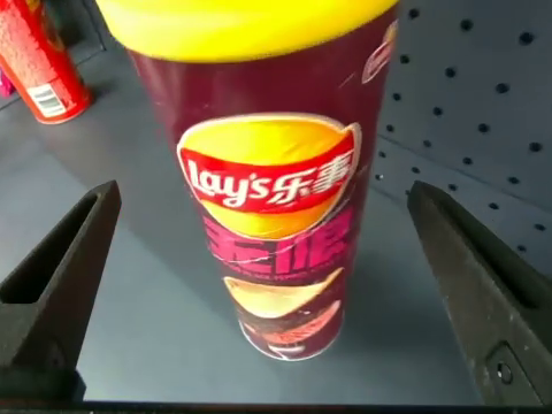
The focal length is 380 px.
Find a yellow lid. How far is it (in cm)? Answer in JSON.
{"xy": [184, 30], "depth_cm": 6.6}
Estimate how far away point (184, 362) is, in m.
0.233
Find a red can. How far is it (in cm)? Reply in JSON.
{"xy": [16, 30], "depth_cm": 32.7}
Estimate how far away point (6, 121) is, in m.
0.422
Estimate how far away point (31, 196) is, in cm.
34.3
